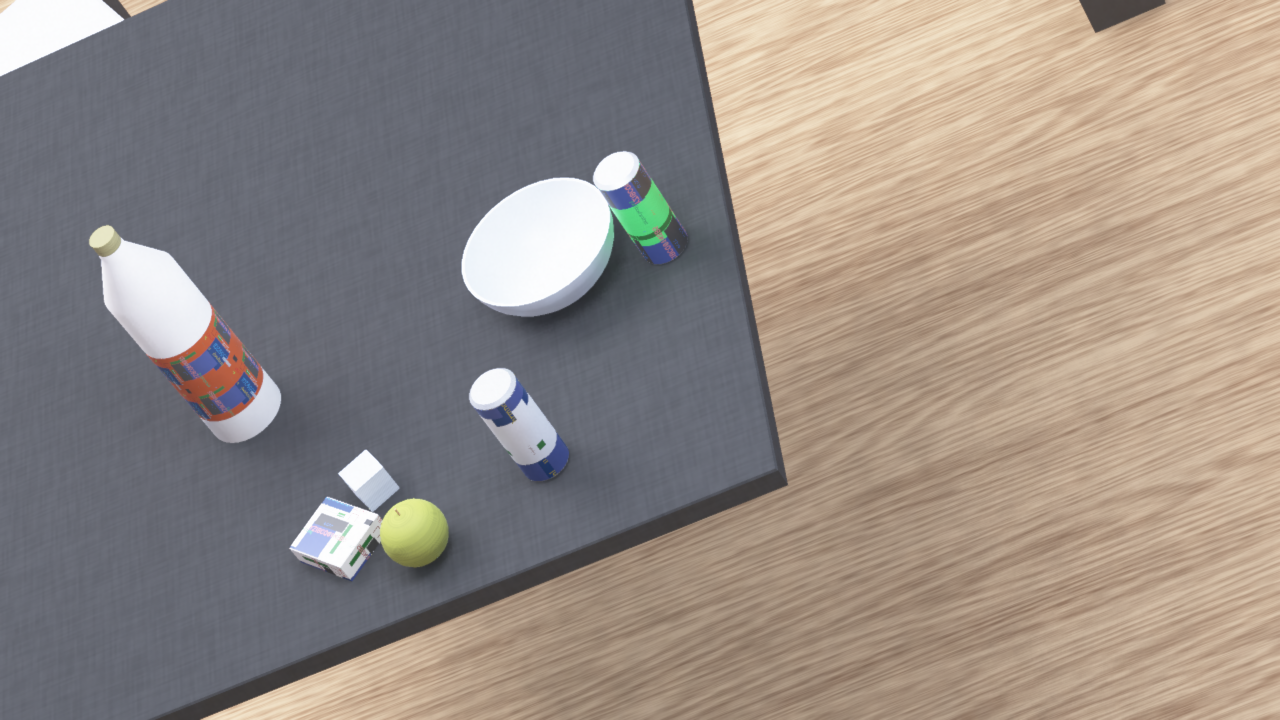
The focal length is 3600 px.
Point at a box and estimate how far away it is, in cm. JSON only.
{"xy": [338, 539], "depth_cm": 379.0}
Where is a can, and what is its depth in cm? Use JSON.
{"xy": [640, 208], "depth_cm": 381.2}
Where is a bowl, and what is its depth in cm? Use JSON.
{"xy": [540, 248], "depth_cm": 396.9}
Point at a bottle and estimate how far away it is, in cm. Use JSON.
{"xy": [185, 338], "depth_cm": 387.7}
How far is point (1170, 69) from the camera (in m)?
4.893
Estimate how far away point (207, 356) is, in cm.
390.4
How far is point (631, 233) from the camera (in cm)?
384.6
